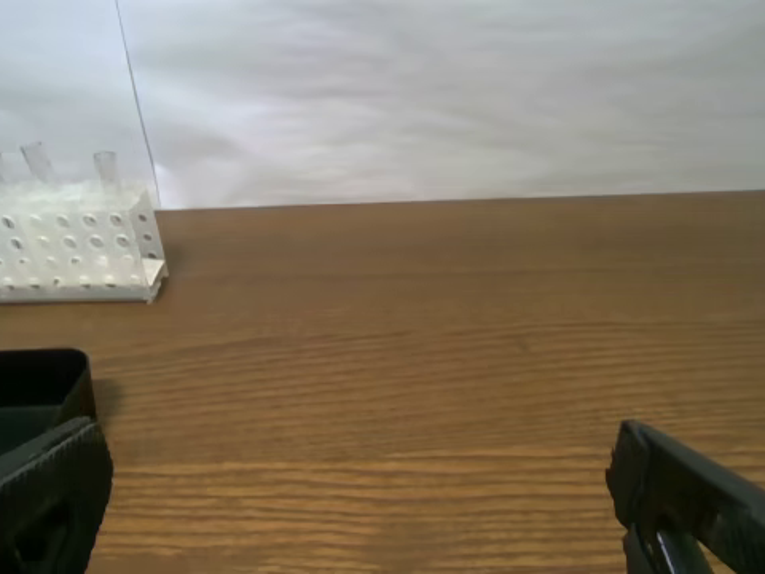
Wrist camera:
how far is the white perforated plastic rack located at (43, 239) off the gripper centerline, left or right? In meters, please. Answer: left: 0.280
